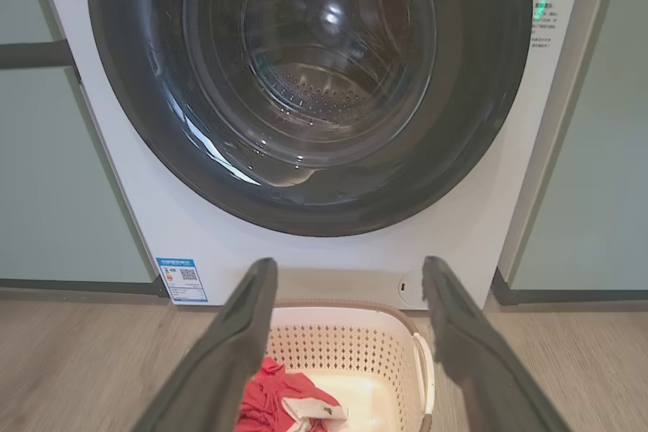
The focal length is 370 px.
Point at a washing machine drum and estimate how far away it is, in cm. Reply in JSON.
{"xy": [314, 80], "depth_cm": 48.5}
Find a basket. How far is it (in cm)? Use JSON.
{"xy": [354, 345], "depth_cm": 59.6}
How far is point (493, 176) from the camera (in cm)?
53.3
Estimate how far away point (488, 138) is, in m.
0.450
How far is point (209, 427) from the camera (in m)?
0.064
